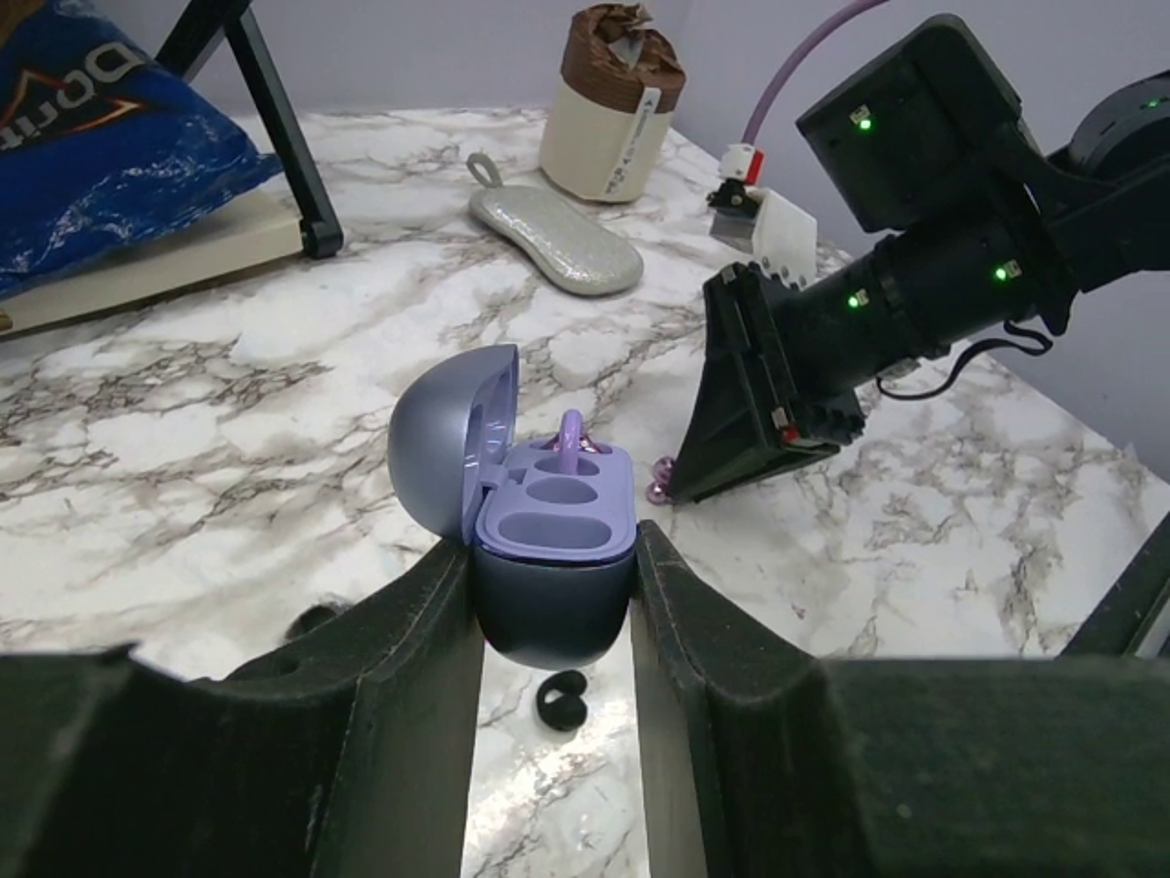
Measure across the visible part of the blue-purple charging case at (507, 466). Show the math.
True size ≈ 5.7 cm
Endpoints: (441, 362), (616, 639)
Apparent size = √((616 - 441)² + (639 - 362)²) = 328 px
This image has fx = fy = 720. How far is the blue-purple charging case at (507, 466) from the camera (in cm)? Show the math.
Depth = focal length × true size / apparent size = 720 × 5.7 / 328 = 12.5 cm
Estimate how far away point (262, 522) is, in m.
0.338
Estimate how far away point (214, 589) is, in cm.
30.8
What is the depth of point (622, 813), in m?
0.289
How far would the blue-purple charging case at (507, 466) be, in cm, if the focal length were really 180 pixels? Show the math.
Depth = focal length × true size / apparent size = 180 × 5.7 / 328 = 3.1 cm
